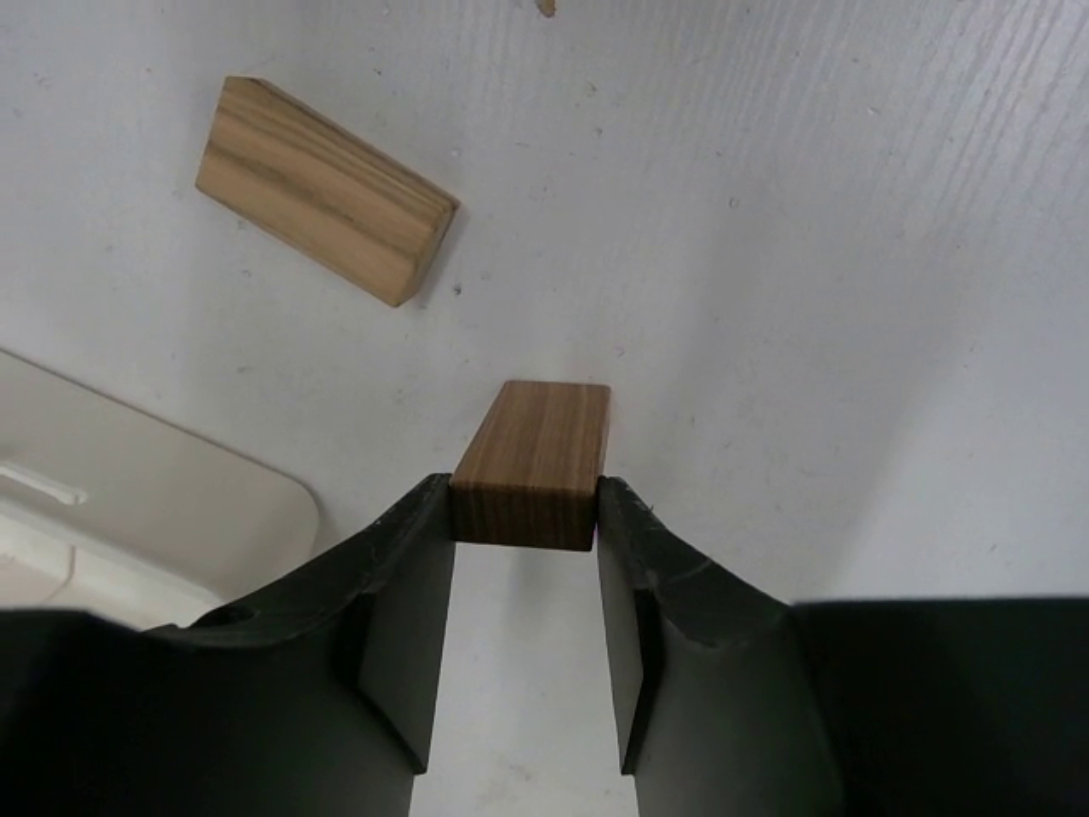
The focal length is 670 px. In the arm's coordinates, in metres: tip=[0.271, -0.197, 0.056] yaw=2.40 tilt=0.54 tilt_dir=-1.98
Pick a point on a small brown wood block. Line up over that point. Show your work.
Small brown wood block: pixel (281, 165)
Going straight down, the gripper lands at: (523, 490)
Gap right in the image ≈ -0.064 m
Gap up in the image ≈ 0.069 m
Image right, in the arm's axes = (cos(yaw), sin(yaw)) = (cos(2.40), sin(2.40)) = (-0.737, 0.675)
Image up, in the arm's axes = (-sin(yaw), cos(yaw)) = (-0.675, -0.737)
Move = gap right * image right + gap up * image up = -0.064 * (-0.737, 0.675) + 0.069 * (-0.675, -0.737) = (0.001, -0.094) m
Target = tip + move = (0.271, -0.197) + (0.001, -0.094) = (0.272, -0.291) m
Distance to move = sqrt(0.001^2 + (-0.094)^2) = 0.094 m
Already lined up (within 0.02 m)? 0.094 >= 0.02, so no
